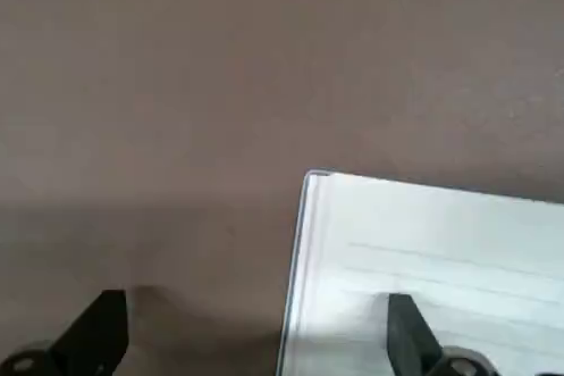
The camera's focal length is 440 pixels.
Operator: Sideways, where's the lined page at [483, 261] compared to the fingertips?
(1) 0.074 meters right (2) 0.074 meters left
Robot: (1) 0.074 meters right
